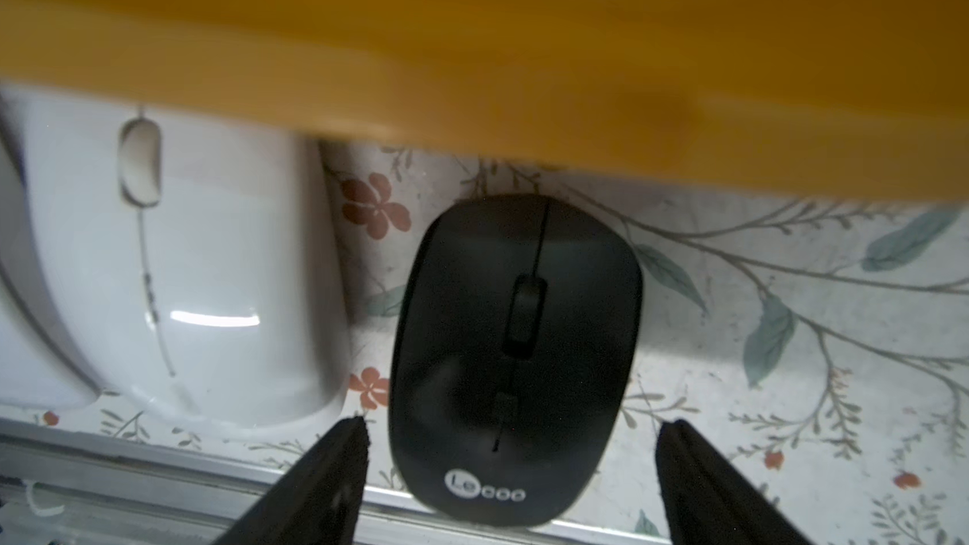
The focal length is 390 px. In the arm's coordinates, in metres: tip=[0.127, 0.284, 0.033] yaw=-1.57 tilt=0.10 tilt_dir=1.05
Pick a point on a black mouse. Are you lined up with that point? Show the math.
Black mouse: at (519, 318)
Going straight down, the gripper lands at: (518, 440)
Gap right in the picture ≈ -0.001 m
Gap up in the picture ≈ 0.029 m
Picture right, in the arm's axes = (cos(yaw), sin(yaw)) = (cos(-1.57), sin(-1.57)) = (0.001, -1.000)
Picture up, in the arm's axes = (-sin(yaw), cos(yaw)) = (1.000, 0.001)
Move = gap right × picture right + gap up × picture up = -0.001 × (0.001, -1.000) + 0.029 × (1.000, 0.001) = (0.029, 0.001) m
Target = tip + move = (0.127, 0.284) + (0.029, 0.001) = (0.156, 0.285) m
Length of the move = √(0.029² + 0.001²) = 0.029 m
Lined up (within 0.02 m)? 0.029 ≥ 0.02, so no
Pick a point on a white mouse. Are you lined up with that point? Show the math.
White mouse: at (183, 225)
Going straight down, the gripper lands at: (518, 440)
Gap right in the picture ≈ -0.072 m
Gap up in the picture ≈ 0.051 m
Picture right, in the arm's axes = (cos(yaw), sin(yaw)) = (cos(-1.57), sin(-1.57)) = (0.001, -1.000)
Picture up, in the arm's axes = (-sin(yaw), cos(yaw)) = (1.000, 0.001)
Move = gap right × picture right + gap up × picture up = -0.072 × (0.001, -1.000) + 0.051 × (1.000, 0.001) = (0.051, 0.072) m
Target = tip + move = (0.127, 0.284) + (0.051, 0.072) = (0.178, 0.356) m
Length of the move = √(0.051² + 0.072²) = 0.088 m
Lined up (within 0.02 m)? 0.088 ≥ 0.02, so no
